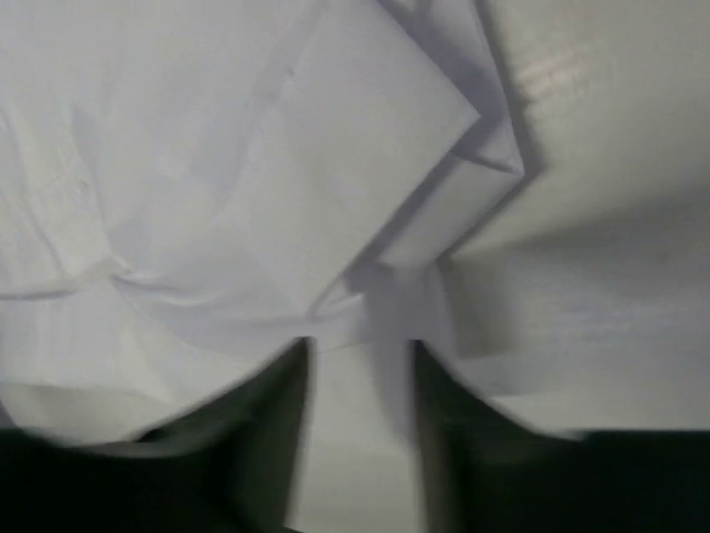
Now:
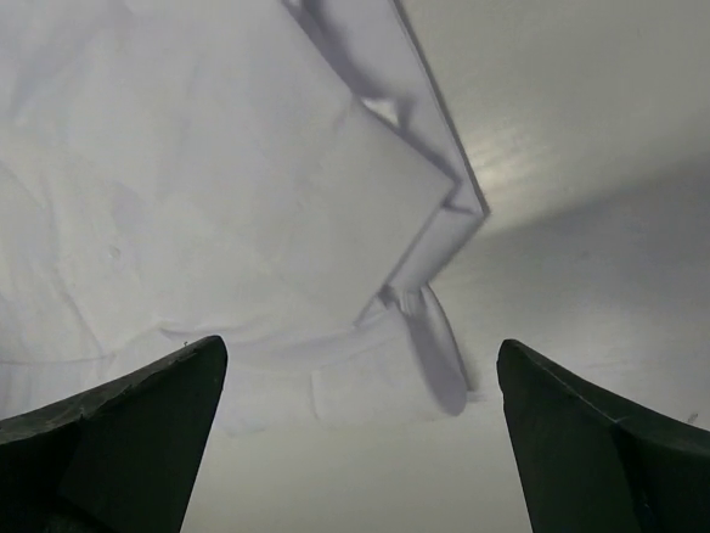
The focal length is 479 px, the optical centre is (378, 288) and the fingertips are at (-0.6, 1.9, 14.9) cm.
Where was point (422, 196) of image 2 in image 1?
[427, 130]
